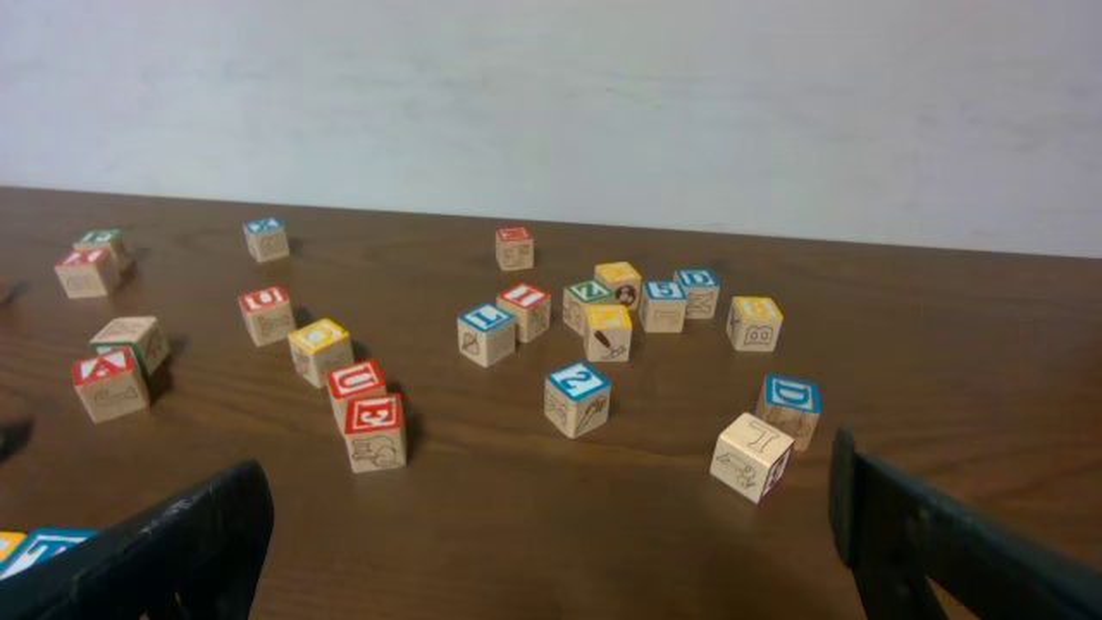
Width-wise, the ball block at (755, 317) comes in at 0.038m.
The breadth of the blue-faced cube at (488, 324) is about 0.040m.
